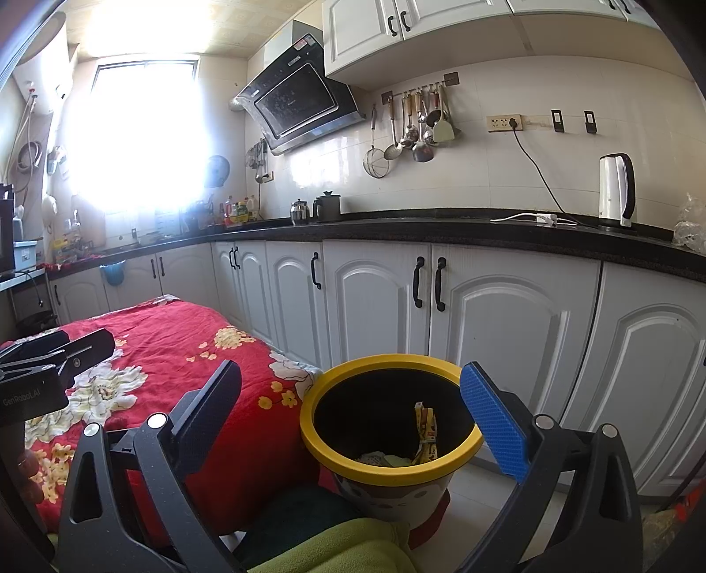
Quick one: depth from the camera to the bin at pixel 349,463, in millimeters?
Approx. 252 millimeters.

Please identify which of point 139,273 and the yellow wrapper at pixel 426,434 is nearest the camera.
The yellow wrapper at pixel 426,434.

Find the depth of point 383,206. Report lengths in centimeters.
Approx. 135.0 centimeters.

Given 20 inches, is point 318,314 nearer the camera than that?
No.

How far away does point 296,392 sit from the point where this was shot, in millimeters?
Approx. 337 millimeters.

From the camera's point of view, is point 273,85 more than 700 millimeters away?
Yes.

